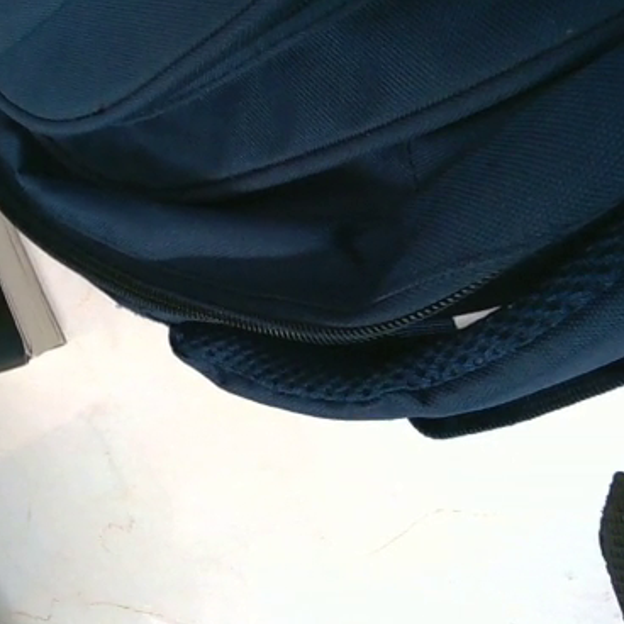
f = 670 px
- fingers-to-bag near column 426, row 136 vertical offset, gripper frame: 35mm up
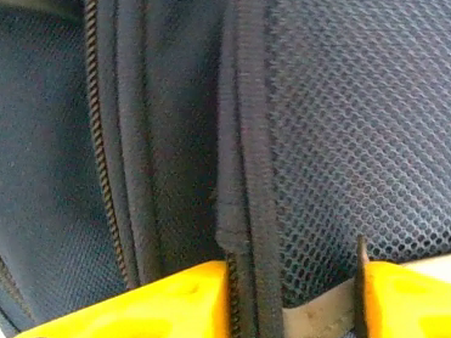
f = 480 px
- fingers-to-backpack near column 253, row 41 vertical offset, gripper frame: 43mm up
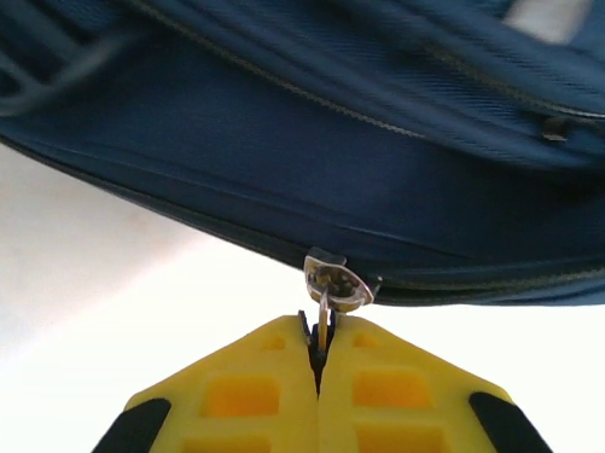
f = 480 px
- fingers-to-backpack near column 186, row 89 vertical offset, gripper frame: 44mm up
